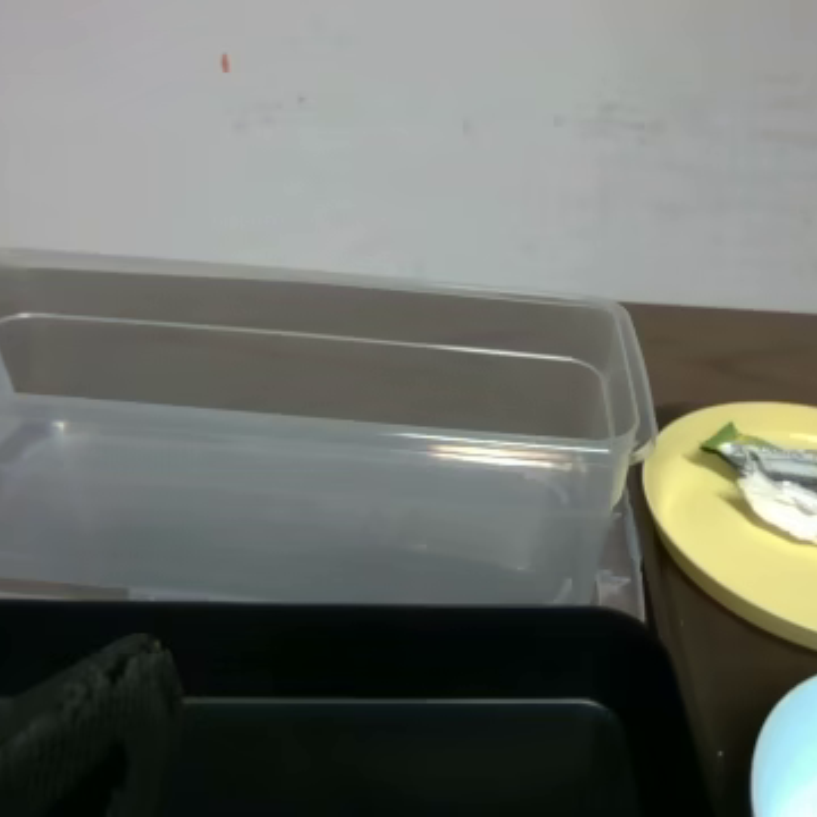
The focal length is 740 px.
the plate at 809,593 lateral displacement:
right 13.8cm
camera range to the black tray at 375,711:
27.0cm
the plate at 809,593 camera depth:
33.3cm
